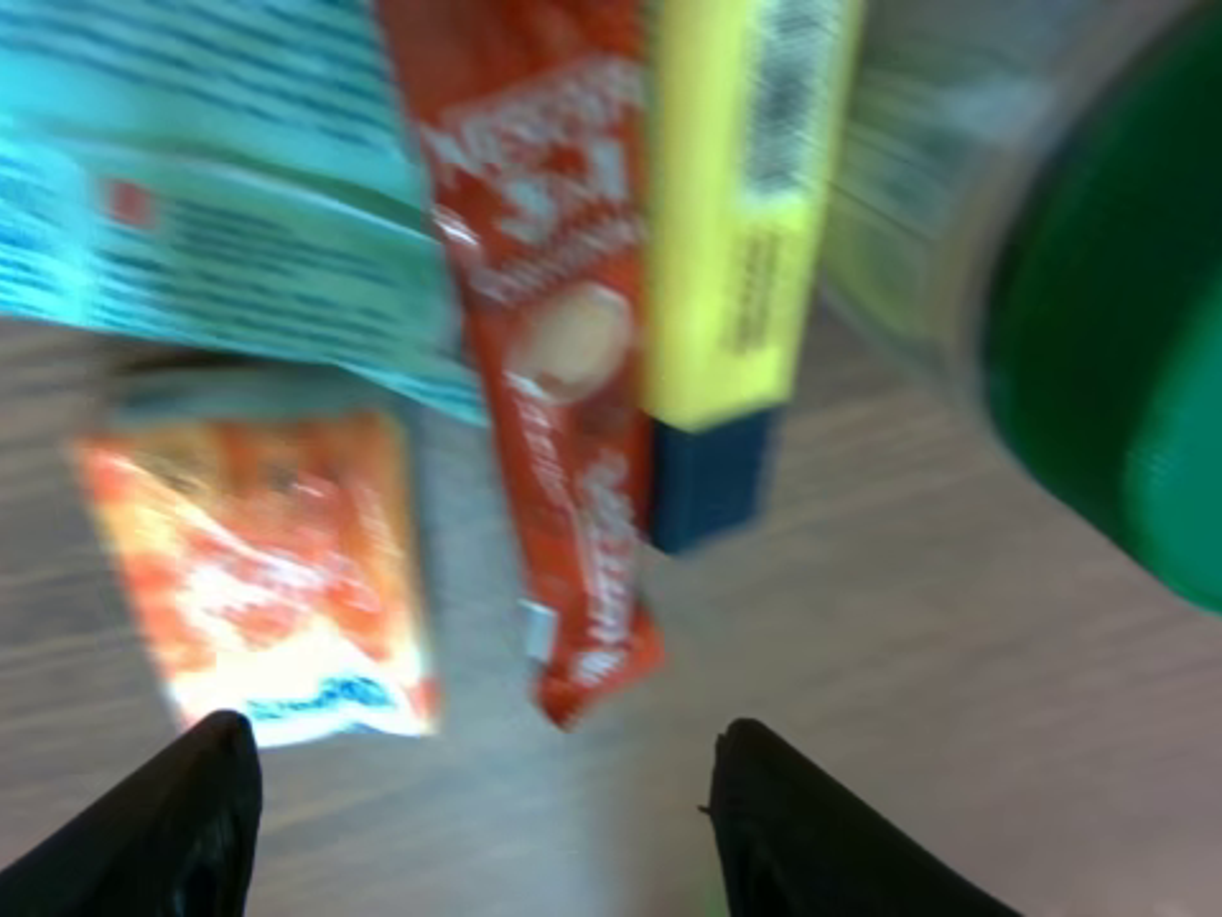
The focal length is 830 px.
How wide should I open the fingers to get around the packet seen at (243, 467)? 4.9 centimeters
What depth does the camera see the packet seen at (243, 467) at? 13.1 centimeters
